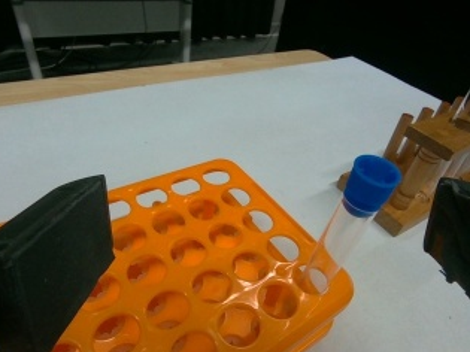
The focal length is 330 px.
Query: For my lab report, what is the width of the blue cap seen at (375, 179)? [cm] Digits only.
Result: 1.5
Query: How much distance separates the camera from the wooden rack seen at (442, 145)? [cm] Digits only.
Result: 21.1
